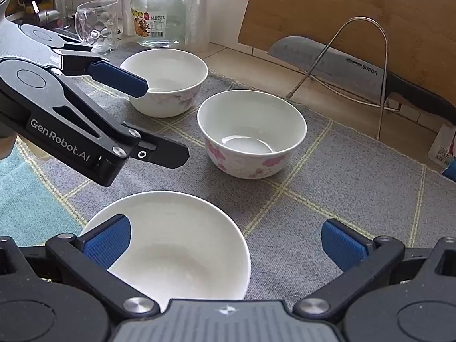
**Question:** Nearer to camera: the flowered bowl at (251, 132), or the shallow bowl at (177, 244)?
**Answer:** shallow bowl

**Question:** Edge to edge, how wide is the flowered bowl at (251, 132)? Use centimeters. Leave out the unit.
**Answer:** 10.5

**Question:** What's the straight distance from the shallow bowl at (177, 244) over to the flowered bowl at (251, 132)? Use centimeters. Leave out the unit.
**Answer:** 16.5

